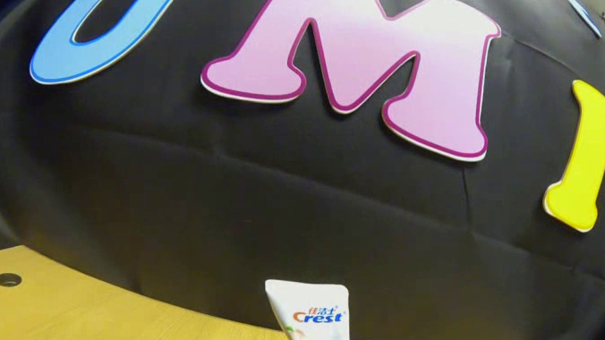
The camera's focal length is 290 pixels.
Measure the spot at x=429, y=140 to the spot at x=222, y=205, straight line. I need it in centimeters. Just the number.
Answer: 26.1
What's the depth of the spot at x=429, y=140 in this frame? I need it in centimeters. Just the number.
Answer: 31.8
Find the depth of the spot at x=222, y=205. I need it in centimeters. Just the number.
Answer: 33.3
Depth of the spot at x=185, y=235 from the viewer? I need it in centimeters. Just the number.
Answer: 34.4
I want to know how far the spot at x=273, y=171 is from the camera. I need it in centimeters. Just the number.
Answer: 32.5
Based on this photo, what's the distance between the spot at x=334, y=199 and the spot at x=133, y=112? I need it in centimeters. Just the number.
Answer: 28.0
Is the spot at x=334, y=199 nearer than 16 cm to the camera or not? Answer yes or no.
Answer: no
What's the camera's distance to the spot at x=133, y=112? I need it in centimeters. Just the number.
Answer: 31.3
